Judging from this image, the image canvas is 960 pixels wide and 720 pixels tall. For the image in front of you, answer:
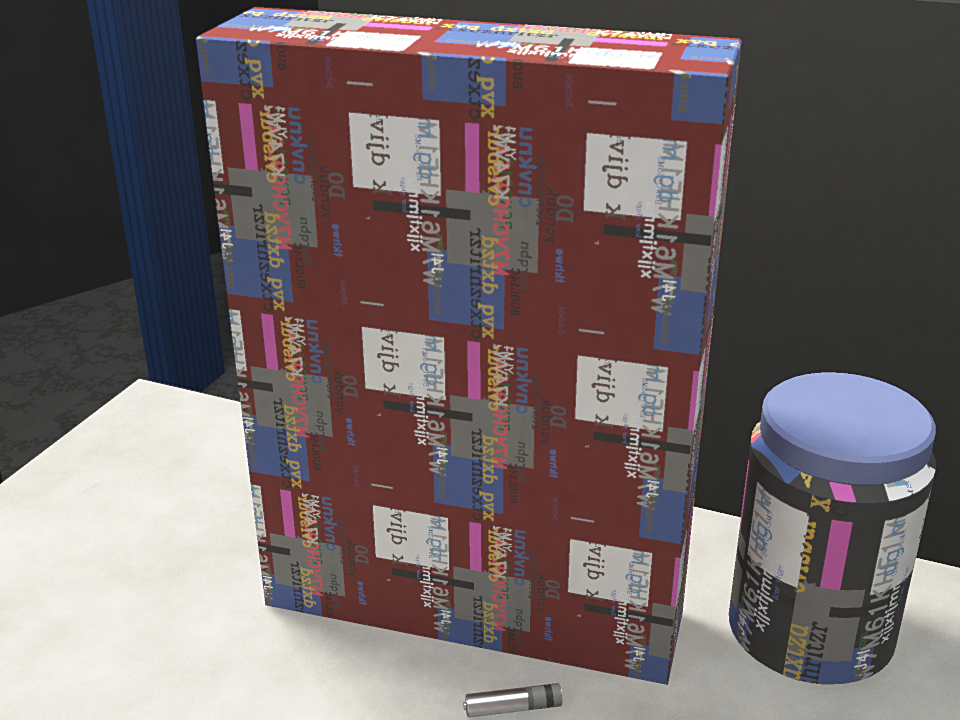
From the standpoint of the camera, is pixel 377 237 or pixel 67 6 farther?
pixel 67 6

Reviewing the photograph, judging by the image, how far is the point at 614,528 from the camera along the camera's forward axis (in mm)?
523

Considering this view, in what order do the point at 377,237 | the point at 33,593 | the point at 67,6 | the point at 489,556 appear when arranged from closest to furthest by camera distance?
the point at 377,237
the point at 489,556
the point at 33,593
the point at 67,6

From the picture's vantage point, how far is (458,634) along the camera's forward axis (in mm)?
580

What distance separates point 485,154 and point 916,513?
9.65 inches

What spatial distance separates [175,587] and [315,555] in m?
0.092

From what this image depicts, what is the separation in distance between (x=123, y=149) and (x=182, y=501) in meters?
1.404

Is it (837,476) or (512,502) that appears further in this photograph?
(512,502)

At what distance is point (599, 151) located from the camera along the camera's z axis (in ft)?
1.450

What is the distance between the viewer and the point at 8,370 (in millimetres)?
2342

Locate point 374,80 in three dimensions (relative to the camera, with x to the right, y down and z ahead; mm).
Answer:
(-40, -107, 453)

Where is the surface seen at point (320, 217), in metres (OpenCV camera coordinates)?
(-0.066, -0.059, 0.489)

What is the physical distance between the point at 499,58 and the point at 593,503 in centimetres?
19.8

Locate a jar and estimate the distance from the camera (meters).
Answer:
(831,526), 0.509 meters

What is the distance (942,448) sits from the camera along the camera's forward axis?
3.047 feet

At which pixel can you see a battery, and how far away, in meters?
(513,700), 0.539 meters

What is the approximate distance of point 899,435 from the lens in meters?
0.508

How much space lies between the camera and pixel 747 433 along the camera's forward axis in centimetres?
99.1

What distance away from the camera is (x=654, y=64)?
0.427 metres
